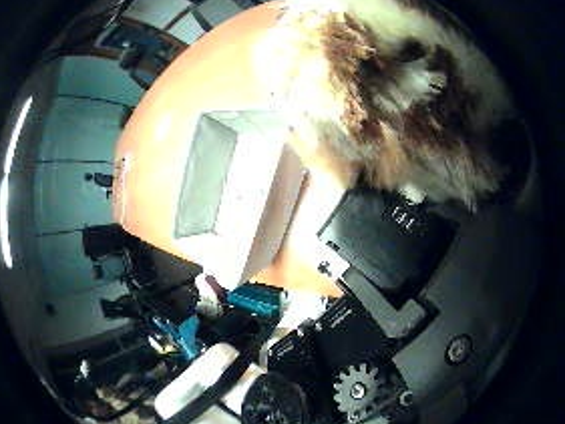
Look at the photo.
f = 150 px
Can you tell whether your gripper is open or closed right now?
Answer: I can't tell for sure, because the fingers can't be made out clearly in this view.
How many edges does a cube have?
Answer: A cube has 12 edges.
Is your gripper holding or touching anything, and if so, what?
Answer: Possibly the brown and white furry object.
Give the 3D distance separating pixel (145, 147) and the white open container at (238, 181). [centimetres] Roughly is fine.
Answer: 90 cm
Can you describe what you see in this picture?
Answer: A fisheye view shows a white open box on an orange surface, with a brown and white furry object at the upper right, dark mechanical parts and a grey gear at the lower right, and a cluttered room on the left.
